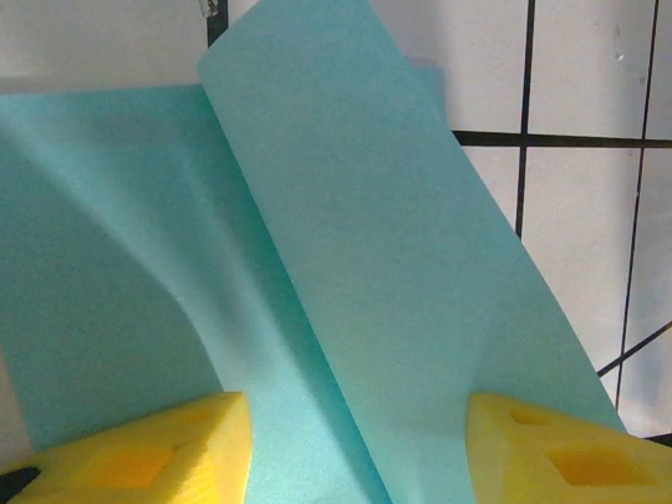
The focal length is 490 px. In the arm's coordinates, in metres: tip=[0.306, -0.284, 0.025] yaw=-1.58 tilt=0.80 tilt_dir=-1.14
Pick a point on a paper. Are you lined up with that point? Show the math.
Paper: at (427, 301)
Spot straight below the gripper: (304, 388)
Error right in the picture ~ 0.007 m
Error up in the picture ~ 0.023 m
Picture right, in the arm's axes = (cos(yaw), sin(yaw)) = (cos(-1.58), sin(-1.58)) = (-0.009, -1.000)
Picture up, in the arm's axes = (-sin(yaw), cos(yaw)) = (1.000, -0.009)
Move = error right * picture right + error up * picture up = 0.007 * (-0.009, -1.000) + 0.023 * (1.000, -0.009) = (0.023, -0.007) m
Target = tip + move = (0.306, -0.284) + (0.023, -0.007) = (0.329, -0.291) m
Distance to move = sqrt(0.023**2 + (-0.007)**2) = 0.024 m
Lined up (within 0.02 m)? 0.024 >= 0.02, so no
